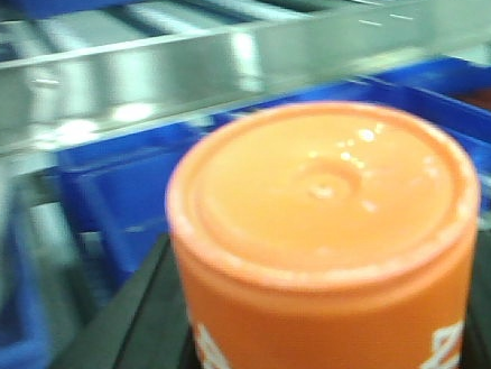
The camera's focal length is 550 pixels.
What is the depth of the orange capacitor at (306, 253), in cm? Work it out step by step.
Real span ≈ 4.1 cm
Opposite edges: (174, 253), (473, 253)
Span in the image = 473 - 174 = 299 px
Distance from the camera = focal length · real span / span in the image = 550 · 4.1 / 299 = 7.5 cm
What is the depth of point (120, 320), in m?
0.085
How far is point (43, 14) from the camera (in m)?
0.890
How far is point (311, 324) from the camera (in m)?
0.069
